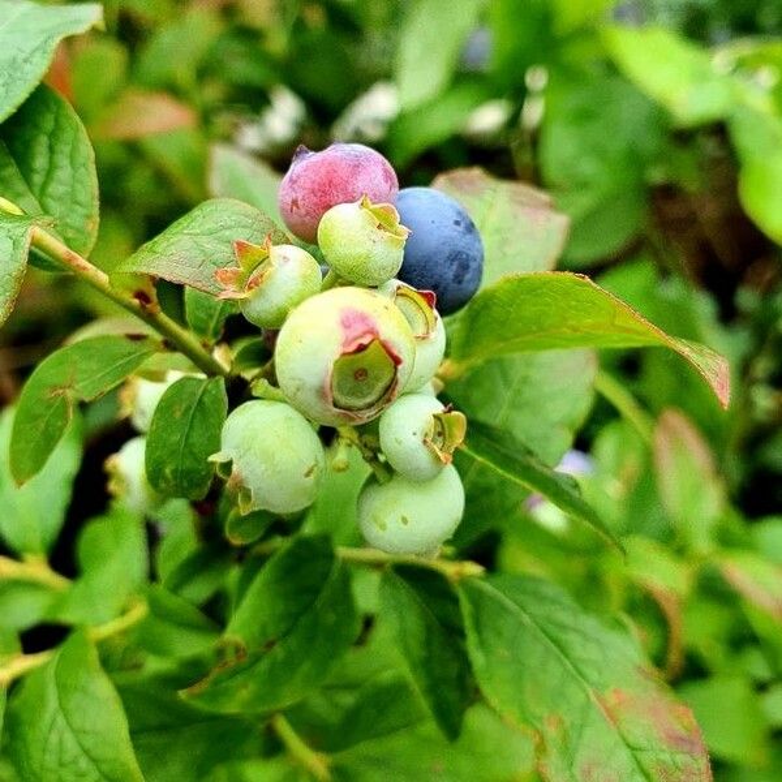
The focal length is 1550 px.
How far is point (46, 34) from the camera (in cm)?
19.6
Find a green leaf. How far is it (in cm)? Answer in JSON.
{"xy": [563, 326], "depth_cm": 19.1}
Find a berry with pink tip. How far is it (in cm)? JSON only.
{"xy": [333, 184], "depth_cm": 17.9}
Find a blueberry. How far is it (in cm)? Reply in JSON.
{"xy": [439, 248], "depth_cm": 18.9}
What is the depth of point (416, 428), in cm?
17.3
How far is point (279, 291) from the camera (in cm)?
16.8
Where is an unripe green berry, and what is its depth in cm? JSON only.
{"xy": [344, 356], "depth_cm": 15.8}
